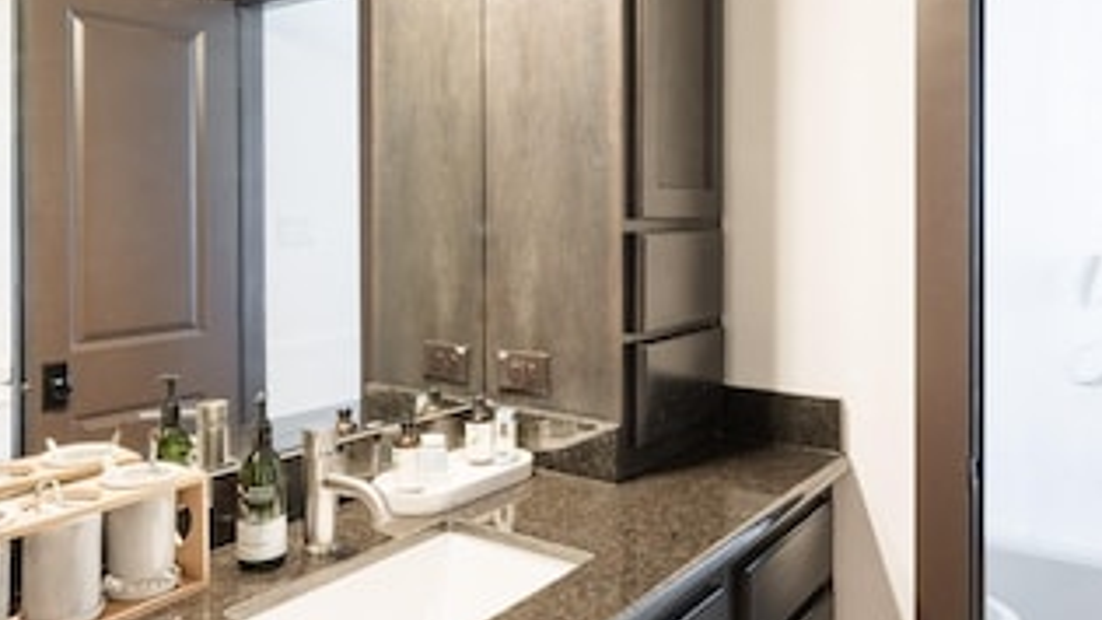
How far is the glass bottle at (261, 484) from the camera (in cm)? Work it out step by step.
Opposite edges: (261, 397), (261, 570)
True span ≈ 23.4 cm
Apparent span = 570 - 397 = 173 px
Focal length ≈ 930 px
Distance from the camera = focal length * true span / apparent span = 930 * 23.4 / 173 = 125.8 cm
